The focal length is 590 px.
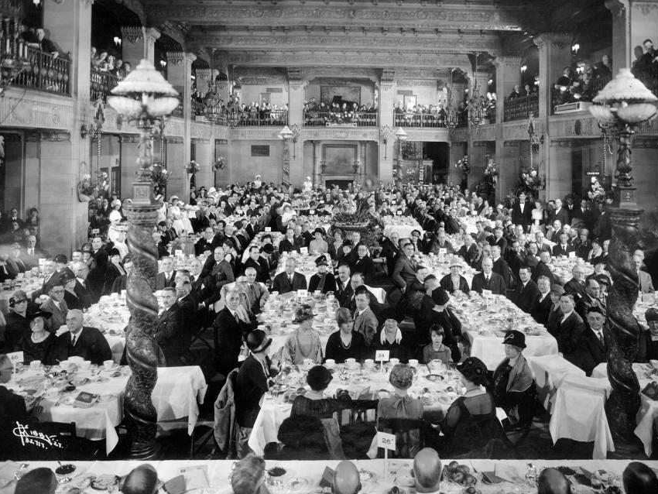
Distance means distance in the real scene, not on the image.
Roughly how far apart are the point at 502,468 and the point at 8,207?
13.4m

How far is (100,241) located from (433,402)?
7807mm

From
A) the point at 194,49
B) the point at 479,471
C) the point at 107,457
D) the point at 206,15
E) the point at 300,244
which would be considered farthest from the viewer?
the point at 194,49

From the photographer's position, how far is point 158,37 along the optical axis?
749 inches

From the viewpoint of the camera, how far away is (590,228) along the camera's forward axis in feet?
55.5

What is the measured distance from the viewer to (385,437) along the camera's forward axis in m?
4.34

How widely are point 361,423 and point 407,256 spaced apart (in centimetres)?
658

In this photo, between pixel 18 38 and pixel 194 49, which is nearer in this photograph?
pixel 18 38

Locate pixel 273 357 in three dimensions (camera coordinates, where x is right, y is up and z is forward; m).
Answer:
(-0.69, -1.39, 7.42)

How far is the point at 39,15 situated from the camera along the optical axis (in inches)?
591

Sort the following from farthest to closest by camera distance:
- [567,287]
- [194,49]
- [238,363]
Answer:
1. [194,49]
2. [567,287]
3. [238,363]

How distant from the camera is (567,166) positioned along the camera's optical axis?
18.4 m

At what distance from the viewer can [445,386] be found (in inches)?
236

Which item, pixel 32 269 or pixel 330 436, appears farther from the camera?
pixel 32 269

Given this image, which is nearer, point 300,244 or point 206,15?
point 300,244

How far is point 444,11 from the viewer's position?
1850 centimetres

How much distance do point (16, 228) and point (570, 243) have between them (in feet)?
40.5

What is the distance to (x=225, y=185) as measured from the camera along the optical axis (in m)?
33.4

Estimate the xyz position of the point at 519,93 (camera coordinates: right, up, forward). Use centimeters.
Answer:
(736, 595, 2278)

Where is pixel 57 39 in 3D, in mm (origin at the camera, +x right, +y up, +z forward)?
(-6191, 4725, 13757)

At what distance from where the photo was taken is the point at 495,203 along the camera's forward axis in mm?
24609

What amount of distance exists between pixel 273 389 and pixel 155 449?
1235mm

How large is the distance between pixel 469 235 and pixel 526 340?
26.6 feet
